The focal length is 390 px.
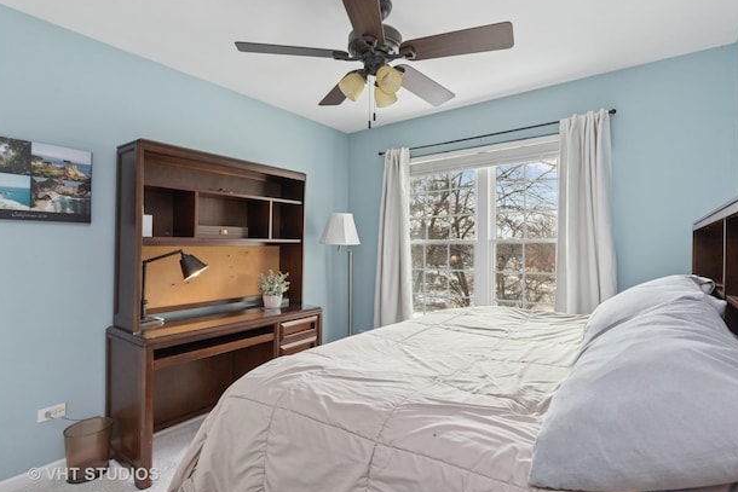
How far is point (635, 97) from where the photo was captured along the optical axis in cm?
284

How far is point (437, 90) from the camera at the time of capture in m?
2.36

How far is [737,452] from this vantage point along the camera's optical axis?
0.63m

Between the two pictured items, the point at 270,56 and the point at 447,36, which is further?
the point at 270,56

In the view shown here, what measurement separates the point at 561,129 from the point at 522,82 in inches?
19.8

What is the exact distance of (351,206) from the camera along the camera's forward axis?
453 cm

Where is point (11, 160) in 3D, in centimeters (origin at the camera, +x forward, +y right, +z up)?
(216, -197, 47)

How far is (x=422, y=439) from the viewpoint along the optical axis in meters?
0.99

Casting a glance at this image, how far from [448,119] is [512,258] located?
1.49 m

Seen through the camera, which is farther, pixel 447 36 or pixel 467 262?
pixel 467 262

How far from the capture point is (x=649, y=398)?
0.76 meters

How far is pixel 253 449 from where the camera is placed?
4.06 ft

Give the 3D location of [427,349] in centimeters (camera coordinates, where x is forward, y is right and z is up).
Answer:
(178, 27, -48)

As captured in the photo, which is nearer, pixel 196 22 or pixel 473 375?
pixel 473 375

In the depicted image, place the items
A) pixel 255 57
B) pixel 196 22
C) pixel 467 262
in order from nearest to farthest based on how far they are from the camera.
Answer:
pixel 196 22
pixel 255 57
pixel 467 262

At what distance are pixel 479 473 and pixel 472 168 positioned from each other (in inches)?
125

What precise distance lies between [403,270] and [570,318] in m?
1.79

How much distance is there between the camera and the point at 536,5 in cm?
212

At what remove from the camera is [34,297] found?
2267mm

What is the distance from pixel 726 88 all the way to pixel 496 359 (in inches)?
101

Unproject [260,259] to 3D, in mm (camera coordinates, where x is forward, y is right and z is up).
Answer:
(3564, -988, -121)

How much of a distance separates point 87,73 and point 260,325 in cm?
199

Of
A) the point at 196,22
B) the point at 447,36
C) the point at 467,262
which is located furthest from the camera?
the point at 467,262
